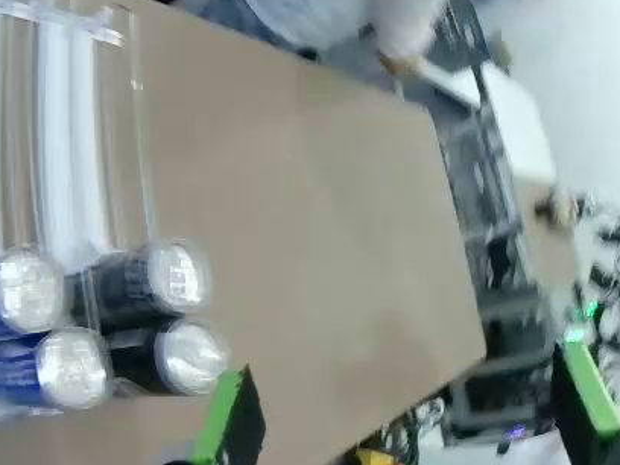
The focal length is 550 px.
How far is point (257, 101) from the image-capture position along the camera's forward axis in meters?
0.760

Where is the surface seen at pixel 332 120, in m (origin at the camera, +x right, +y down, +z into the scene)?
(0.035, -0.189, 0.915)

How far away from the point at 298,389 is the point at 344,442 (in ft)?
0.383

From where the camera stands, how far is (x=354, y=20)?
0.920 m

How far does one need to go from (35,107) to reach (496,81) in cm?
271.6

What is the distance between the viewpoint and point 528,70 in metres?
4.312

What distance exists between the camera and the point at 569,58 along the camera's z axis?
4.081 meters

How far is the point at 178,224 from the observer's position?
59.6cm

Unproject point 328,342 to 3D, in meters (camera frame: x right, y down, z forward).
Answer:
(0.024, 0.154, 0.757)

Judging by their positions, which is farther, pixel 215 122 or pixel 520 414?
pixel 520 414

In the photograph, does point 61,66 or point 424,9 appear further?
point 424,9

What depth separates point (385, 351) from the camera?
871 mm

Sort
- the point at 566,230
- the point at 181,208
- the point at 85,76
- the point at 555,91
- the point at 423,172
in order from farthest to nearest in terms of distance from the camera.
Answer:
the point at 555,91 → the point at 566,230 → the point at 423,172 → the point at 181,208 → the point at 85,76

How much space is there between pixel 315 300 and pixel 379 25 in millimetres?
465

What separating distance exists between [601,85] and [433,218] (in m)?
3.631

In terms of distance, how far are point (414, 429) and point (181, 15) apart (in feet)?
2.937

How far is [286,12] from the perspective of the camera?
0.901 metres

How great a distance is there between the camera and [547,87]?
4.201m

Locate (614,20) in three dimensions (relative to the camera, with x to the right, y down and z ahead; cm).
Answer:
(248.8, -177.8, 382.8)

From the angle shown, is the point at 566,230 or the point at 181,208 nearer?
the point at 181,208

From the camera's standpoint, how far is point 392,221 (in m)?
1.002

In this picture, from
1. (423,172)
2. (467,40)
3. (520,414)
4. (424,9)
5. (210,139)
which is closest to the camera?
(210,139)

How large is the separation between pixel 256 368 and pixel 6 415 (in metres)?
0.311
